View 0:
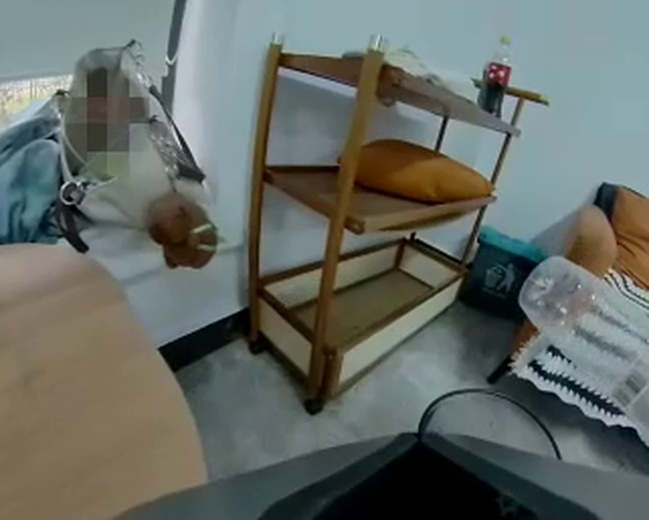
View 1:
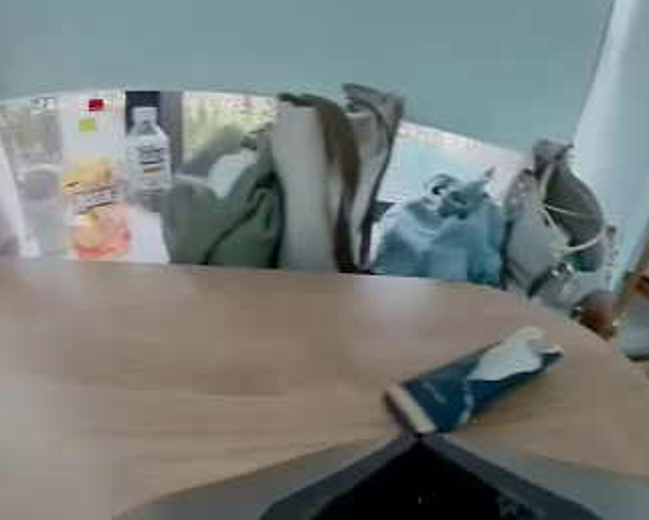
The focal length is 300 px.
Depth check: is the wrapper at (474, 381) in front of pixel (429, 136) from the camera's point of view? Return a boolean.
true
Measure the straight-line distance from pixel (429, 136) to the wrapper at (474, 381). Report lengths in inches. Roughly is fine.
20 in
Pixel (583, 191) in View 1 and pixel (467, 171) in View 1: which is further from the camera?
pixel (467, 171) in View 1
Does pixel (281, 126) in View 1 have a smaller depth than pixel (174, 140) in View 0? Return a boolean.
true
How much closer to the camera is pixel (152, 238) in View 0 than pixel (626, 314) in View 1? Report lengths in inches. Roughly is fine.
5 in
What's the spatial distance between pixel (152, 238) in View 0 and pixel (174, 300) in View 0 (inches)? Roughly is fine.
10 in
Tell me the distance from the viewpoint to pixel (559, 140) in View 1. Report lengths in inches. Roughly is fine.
21 in
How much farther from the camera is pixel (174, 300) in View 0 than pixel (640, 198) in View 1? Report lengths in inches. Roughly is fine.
10 in
